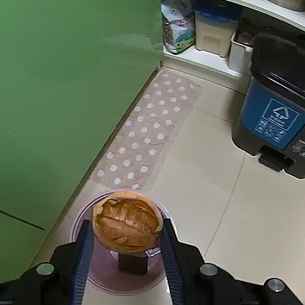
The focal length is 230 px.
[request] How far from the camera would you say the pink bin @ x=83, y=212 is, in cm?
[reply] 44.6 centimetres.
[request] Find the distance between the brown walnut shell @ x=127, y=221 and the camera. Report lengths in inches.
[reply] 4.6 inches.
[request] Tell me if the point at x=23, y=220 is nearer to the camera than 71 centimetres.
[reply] Yep.
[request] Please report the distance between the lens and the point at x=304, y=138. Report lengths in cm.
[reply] 57.5 centimetres.
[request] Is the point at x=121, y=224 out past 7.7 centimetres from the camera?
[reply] Yep.
